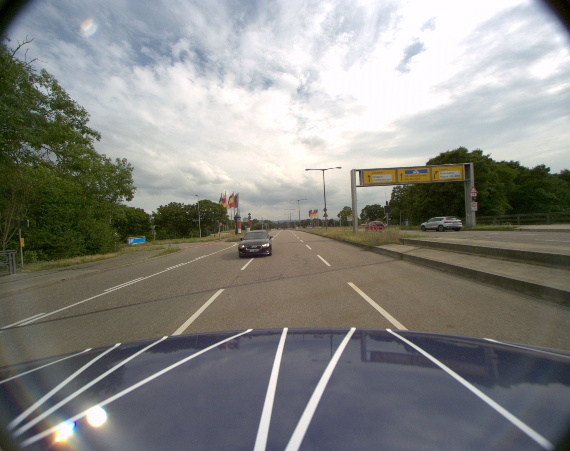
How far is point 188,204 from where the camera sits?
65.6 meters

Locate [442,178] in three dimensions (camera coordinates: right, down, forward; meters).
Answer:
(16.41, -5.17, 20.98)

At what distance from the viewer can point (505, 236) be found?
1406 centimetres

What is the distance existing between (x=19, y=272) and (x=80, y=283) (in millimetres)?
4696

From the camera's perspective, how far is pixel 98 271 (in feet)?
30.8

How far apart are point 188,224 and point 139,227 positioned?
1213 cm

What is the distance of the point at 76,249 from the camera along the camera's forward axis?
1313 centimetres

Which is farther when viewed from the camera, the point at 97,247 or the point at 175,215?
the point at 175,215

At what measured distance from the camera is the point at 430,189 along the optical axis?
33677 mm

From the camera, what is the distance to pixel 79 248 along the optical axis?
13.5m

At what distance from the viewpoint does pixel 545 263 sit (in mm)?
4828

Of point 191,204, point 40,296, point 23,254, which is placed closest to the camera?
point 40,296

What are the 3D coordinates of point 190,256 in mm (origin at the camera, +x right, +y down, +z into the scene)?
(-6788, 2059, 14239)

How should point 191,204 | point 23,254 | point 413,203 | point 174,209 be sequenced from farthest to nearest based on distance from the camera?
point 191,204 → point 174,209 → point 413,203 → point 23,254

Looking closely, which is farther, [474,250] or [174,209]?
[174,209]

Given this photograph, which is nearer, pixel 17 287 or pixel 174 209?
pixel 17 287

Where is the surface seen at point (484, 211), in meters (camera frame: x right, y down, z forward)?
(31.14, -2.58, 31.47)

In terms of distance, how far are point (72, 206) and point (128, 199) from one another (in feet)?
27.6

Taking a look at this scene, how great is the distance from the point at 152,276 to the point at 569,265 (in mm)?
12522

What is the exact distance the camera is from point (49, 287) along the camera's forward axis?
22.8ft

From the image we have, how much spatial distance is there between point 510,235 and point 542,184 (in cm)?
3484

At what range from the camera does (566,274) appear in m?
4.43

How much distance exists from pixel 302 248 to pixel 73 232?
51.3ft
